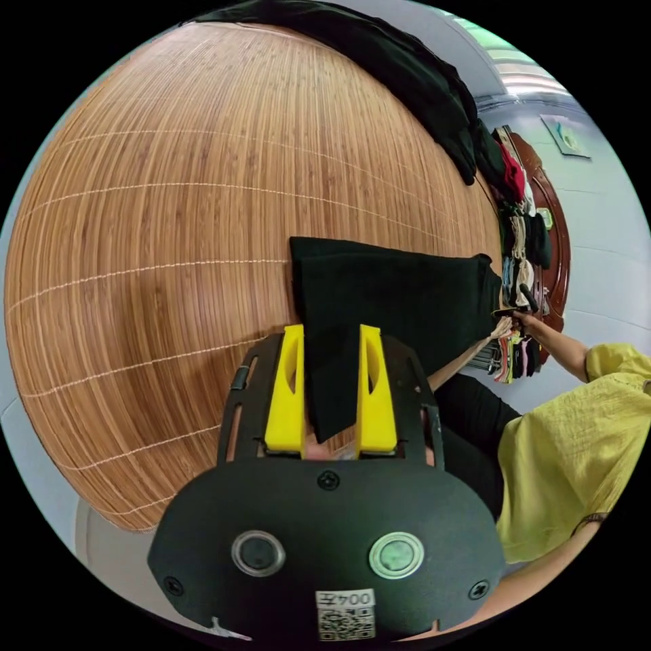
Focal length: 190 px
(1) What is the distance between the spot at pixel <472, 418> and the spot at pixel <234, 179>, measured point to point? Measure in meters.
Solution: ~0.768 m.
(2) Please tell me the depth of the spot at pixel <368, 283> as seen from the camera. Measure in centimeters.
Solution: ~20.3 cm.
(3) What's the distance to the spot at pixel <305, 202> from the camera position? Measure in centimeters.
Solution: ~16.4 cm.
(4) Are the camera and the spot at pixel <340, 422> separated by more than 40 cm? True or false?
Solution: False.
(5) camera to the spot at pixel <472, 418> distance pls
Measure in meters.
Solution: ~0.467 m.
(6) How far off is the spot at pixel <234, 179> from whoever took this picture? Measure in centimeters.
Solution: ~12.3 cm.
